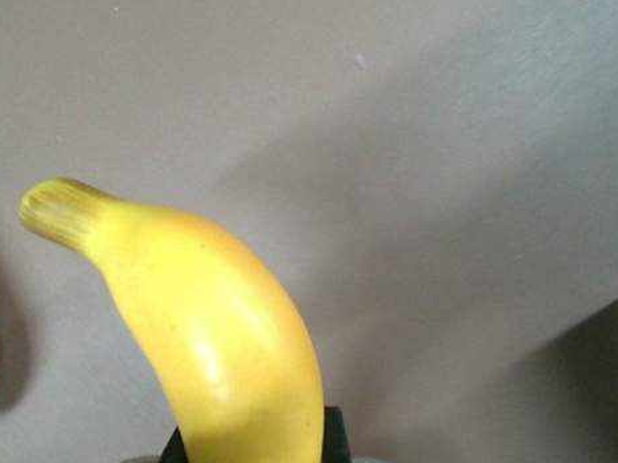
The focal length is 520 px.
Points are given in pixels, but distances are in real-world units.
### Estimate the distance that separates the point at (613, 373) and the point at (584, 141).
approximately 11.5 cm

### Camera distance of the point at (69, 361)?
approximately 26.6 cm

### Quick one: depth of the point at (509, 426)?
approximately 25.8 cm

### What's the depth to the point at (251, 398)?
approximately 11.4 cm

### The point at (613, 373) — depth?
approximately 25.5 cm

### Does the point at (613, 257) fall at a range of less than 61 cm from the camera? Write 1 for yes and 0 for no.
1

